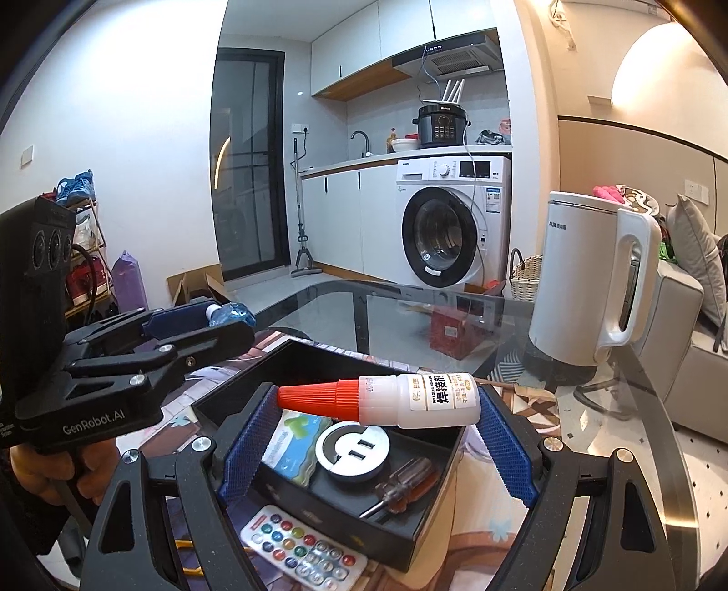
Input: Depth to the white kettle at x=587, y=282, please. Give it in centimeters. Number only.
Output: 27.5
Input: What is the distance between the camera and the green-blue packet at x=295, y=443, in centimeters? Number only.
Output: 20.5
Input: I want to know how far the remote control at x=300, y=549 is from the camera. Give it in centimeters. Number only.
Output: 12.9
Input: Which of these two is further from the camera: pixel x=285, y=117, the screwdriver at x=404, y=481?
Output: pixel x=285, y=117
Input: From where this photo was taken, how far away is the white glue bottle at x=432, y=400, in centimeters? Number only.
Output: 10.3
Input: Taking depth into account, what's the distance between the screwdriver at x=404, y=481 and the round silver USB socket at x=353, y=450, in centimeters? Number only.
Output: 4.9
